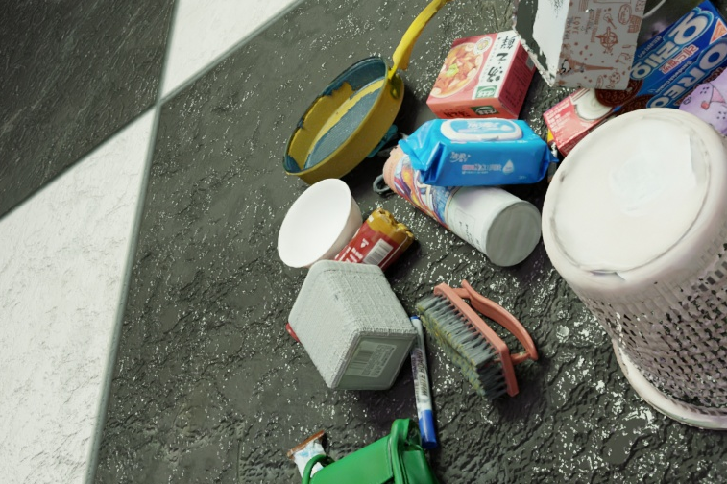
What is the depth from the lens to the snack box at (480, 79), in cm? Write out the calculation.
Edges: (437, 75), (533, 74)
Actual size parallel to the image plane ≈ 11.5 cm
Size in the image = sqrt((533 - 437)^2 + (75 - 74)^2) = 96 px
Focal length ≈ 880 px
Distance from the camera = focal length * actual size / size in the image = 880 * 11.5 / 96 = 105.4 cm
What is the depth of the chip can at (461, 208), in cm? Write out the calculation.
Edges: (382, 168), (538, 243)
Actual size parallel to the image plane ≈ 18.9 cm
Size in the image = sqrt((538 - 382)^2 + (243 - 168)^2) = 173 px
Distance from the camera = focal length * actual size / size in the image = 880 * 18.9 / 173 = 96.1 cm
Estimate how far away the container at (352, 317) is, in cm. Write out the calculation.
Edges: (352, 263), (352, 390)
Actual size parallel to the image plane ≈ 13.5 cm
Size in the image = 390 - 263 = 127 px
Distance from the camera = focal length * actual size / size in the image = 880 * 13.5 / 127 = 93.5 cm
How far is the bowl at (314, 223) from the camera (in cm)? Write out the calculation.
Edges: (351, 191), (281, 261)
Actual size parallel to the image plane ≈ 11.9 cm
Size in the image = sqrt((351 - 281)^2 + (261 - 191)^2) = 99 px
Distance from the camera = focal length * actual size / size in the image = 880 * 11.9 / 99 = 105.8 cm
